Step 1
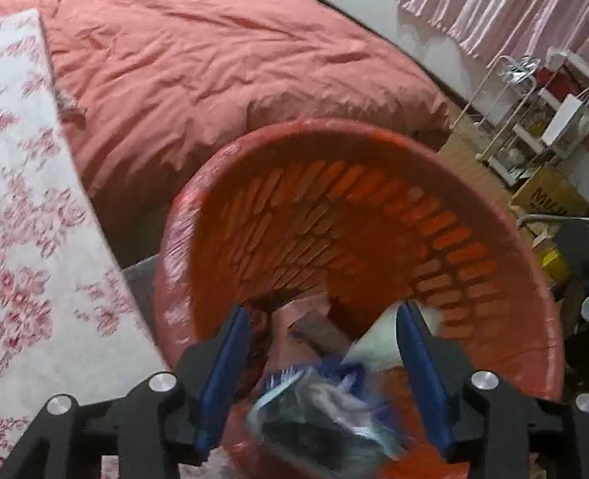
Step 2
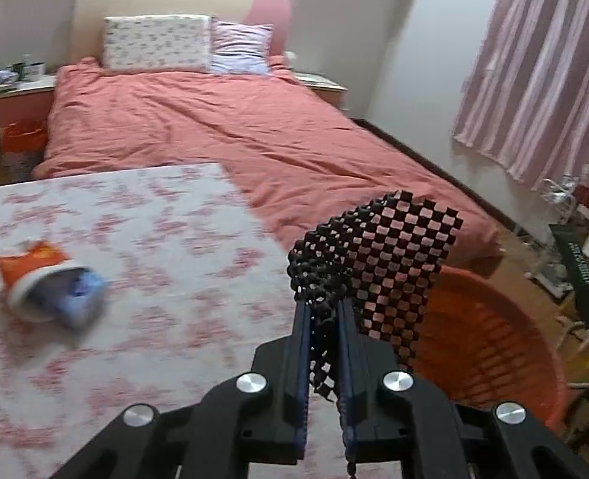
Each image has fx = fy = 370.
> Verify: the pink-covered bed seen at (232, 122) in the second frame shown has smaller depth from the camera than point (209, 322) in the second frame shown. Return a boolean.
False
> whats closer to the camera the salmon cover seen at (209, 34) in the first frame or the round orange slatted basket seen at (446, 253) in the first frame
round orange slatted basket
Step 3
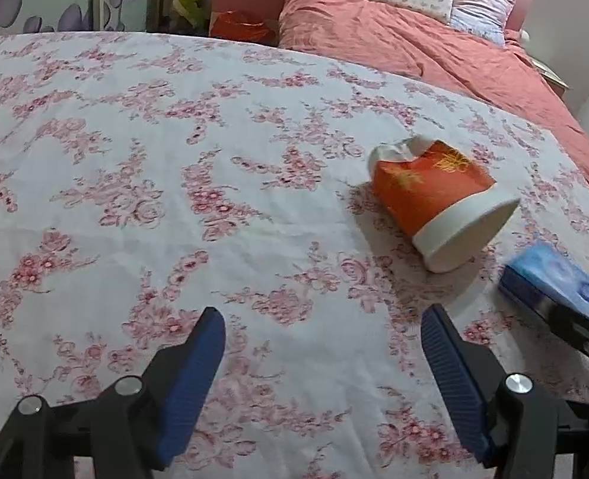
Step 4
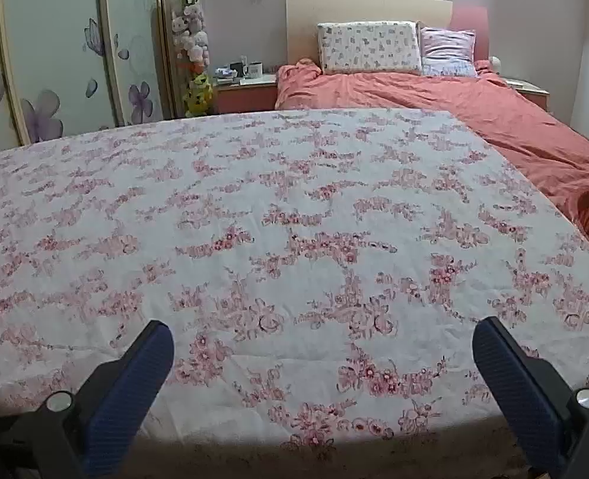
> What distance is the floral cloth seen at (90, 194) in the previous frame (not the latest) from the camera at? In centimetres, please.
18.6
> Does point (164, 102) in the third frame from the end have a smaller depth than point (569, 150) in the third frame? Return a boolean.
False
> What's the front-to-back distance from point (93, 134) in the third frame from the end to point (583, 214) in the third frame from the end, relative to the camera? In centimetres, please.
38.0
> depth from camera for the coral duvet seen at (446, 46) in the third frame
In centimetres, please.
140.7
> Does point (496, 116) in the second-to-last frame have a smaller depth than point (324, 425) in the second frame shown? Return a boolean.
False
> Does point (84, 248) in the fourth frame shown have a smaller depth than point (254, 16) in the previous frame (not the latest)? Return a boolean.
True
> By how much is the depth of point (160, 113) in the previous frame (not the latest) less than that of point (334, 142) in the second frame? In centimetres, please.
123.8
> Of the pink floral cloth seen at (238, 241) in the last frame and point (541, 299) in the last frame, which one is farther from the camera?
pink floral cloth seen at (238, 241) in the last frame
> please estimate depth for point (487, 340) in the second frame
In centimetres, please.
47.1
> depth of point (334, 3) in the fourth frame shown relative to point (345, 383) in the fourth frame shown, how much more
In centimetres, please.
183.3
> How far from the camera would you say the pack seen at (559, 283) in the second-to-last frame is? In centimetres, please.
16.4
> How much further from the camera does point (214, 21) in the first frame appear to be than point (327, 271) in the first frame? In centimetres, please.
48.7
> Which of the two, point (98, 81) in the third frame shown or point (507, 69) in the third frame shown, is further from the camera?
point (507, 69) in the third frame shown
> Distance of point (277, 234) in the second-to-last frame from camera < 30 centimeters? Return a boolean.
True
